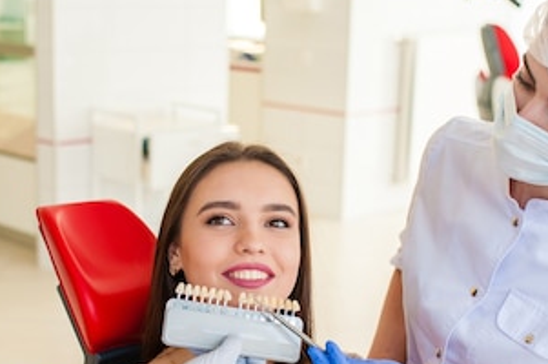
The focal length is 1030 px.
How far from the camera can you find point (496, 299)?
1.57 meters

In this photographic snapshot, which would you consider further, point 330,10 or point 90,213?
point 330,10

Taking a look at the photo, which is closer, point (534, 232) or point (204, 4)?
point (534, 232)

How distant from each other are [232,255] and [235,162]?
17 centimetres

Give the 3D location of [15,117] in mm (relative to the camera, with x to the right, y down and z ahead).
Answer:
(-1233, -308, 4892)

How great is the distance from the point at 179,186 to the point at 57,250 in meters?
0.22

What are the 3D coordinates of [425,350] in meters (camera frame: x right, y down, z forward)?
(0.24, 0.27, 1.65)

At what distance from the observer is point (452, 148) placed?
172 centimetres

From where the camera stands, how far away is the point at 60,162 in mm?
4472

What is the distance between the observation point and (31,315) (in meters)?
4.00

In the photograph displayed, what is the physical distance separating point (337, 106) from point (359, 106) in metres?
0.12

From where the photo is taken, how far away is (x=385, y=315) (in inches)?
71.7

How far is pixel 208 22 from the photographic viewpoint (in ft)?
16.0

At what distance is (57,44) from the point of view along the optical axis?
14.3 ft

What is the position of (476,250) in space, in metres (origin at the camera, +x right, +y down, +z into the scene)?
(0.31, 0.11, 1.61)

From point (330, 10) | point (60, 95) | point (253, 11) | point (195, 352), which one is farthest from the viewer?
point (253, 11)

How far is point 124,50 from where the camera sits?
4.58 meters

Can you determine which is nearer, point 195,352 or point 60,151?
point 195,352

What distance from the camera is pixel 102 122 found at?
4462mm

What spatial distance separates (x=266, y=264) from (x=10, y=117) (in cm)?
361

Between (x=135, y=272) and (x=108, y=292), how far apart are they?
0.22 ft

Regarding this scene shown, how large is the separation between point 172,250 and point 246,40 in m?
5.36

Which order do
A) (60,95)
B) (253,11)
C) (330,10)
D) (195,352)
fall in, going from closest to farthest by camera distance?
(195,352), (60,95), (330,10), (253,11)
